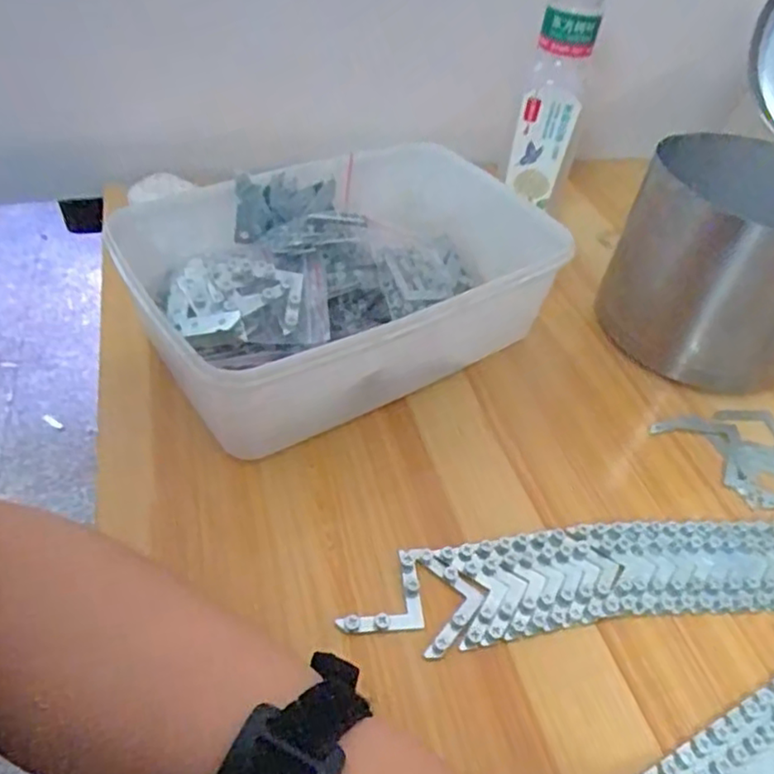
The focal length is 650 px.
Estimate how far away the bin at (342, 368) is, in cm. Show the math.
Opposite edges: (173, 380), (552, 217)
Physical span ≈ 27.6 cm
Span in pixels = sqrt((552 - 173)^2 + (380 - 217)^2) = 413 px
Depth = focal length * physical span / span in pixels = 650 * 27.6 / 413 = 43.4 cm
